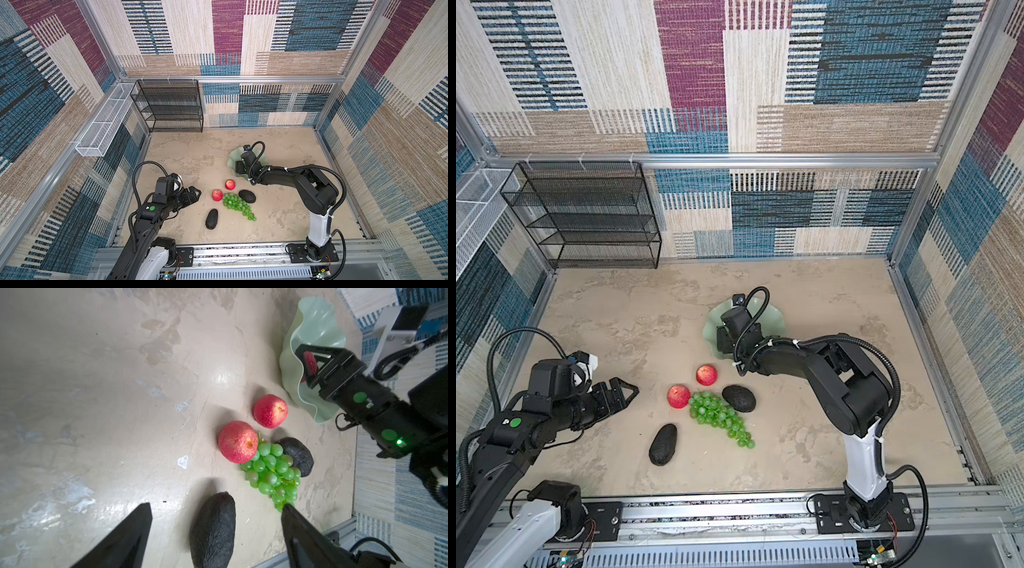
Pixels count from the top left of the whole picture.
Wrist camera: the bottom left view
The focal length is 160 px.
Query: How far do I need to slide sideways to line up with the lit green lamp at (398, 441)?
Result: Roughly 244 millimetres to the right.
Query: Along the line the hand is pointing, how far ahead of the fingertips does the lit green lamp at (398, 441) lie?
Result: Roughly 110 millimetres ahead of the tips.
